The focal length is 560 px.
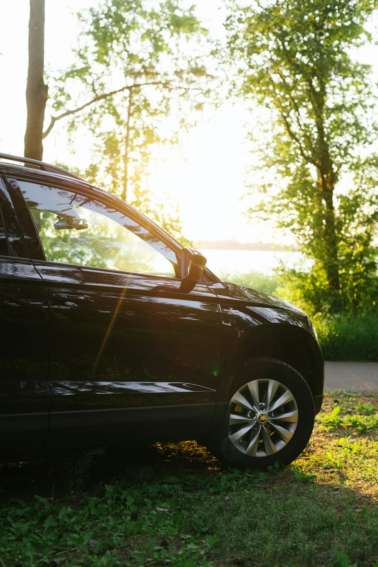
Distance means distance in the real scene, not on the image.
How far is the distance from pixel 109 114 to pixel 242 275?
1134cm

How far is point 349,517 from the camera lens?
2977mm

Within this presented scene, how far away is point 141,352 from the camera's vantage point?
326 centimetres

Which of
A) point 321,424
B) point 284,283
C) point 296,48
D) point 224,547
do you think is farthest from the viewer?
point 284,283

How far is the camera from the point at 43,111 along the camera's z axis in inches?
303

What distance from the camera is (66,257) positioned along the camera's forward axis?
3717 mm

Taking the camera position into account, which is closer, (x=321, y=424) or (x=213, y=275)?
(x=213, y=275)

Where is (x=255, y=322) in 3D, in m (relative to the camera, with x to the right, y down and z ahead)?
(0.45, 0.26, 3.77)

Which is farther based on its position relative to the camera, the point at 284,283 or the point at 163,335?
the point at 284,283

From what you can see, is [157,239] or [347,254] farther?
[347,254]

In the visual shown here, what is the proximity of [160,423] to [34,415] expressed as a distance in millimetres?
796

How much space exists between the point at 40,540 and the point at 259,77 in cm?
936

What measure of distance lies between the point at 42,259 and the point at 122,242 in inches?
32.4

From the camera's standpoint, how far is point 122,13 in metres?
9.30

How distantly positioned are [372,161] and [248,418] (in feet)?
25.4

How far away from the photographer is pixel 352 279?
10.7m

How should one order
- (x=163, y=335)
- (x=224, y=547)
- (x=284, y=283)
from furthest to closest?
1. (x=284, y=283)
2. (x=163, y=335)
3. (x=224, y=547)

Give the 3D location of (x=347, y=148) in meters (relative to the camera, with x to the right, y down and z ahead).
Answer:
(2.92, -2.47, 10.23)

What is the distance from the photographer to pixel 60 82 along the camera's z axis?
30.9 feet

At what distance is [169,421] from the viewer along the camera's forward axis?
3.35 metres

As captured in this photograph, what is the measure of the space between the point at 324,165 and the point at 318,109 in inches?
40.5

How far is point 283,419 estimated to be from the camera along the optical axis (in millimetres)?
3836

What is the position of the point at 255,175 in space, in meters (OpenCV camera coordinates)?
(1.32, -2.13, 11.02)
